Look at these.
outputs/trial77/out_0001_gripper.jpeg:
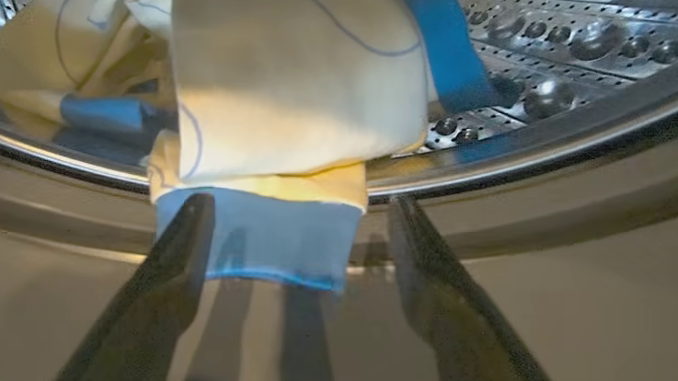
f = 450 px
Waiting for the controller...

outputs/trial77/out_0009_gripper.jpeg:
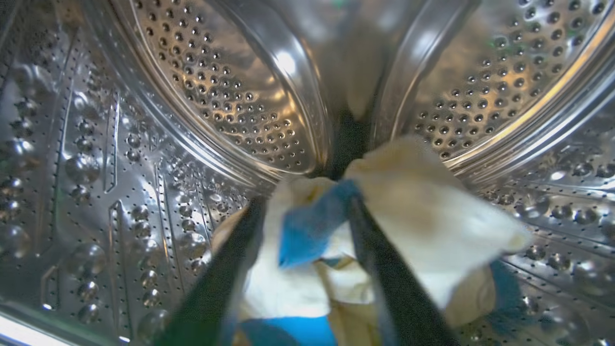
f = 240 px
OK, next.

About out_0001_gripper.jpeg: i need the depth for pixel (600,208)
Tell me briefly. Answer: I'd estimate 0.138 m.
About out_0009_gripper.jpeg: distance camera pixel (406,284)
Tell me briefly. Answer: That's 0.056 m.
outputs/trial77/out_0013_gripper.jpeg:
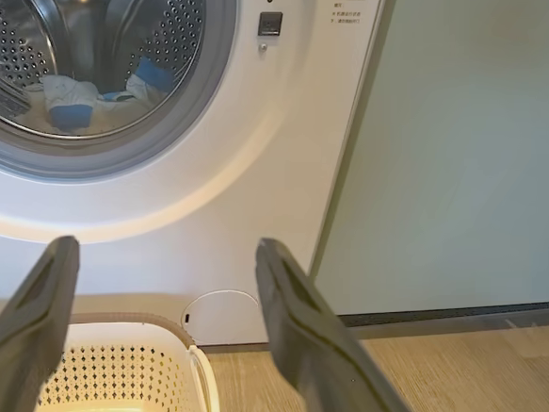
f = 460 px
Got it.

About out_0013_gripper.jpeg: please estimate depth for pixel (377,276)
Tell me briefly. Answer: Close to 0.686 m.
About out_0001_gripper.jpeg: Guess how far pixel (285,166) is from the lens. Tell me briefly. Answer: It's about 0.168 m away.
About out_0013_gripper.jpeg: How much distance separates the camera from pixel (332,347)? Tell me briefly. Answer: The depth is 0.076 m.
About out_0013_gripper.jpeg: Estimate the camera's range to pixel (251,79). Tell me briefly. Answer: 0.474 m from the camera.
